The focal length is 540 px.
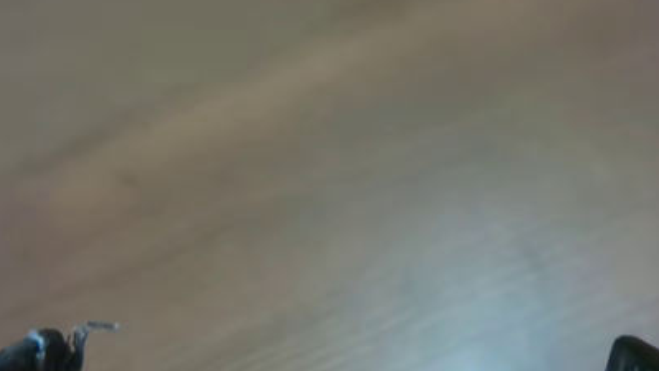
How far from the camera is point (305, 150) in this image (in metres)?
0.48

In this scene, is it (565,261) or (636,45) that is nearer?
(565,261)

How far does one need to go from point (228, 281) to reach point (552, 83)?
0.32 meters

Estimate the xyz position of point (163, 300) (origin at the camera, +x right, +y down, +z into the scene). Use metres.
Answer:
(-0.143, 0.100, 0.472)

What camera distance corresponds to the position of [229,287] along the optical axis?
45.5 centimetres

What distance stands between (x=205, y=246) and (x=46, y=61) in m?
0.22

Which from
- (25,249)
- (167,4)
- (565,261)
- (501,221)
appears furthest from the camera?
(25,249)

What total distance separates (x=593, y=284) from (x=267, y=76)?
349 millimetres

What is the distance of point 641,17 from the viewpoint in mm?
426

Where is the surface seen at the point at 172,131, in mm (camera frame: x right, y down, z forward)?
(-160, -56, 552)

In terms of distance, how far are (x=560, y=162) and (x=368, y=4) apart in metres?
0.24

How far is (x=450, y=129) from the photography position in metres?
0.44

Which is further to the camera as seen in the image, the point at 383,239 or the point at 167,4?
the point at 167,4

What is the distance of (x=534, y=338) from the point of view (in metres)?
0.36

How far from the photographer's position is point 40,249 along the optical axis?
1.789ft

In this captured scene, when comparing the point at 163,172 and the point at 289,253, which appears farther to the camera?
the point at 163,172

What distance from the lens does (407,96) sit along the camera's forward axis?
47.2 centimetres

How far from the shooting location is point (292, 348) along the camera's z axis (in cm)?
41.5

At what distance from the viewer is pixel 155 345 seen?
0.46 meters

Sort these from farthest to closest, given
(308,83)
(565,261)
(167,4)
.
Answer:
(308,83), (167,4), (565,261)

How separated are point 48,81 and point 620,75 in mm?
506

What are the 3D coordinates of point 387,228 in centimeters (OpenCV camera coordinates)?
(4.7, 3.4, 42.8)

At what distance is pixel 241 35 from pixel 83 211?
238mm
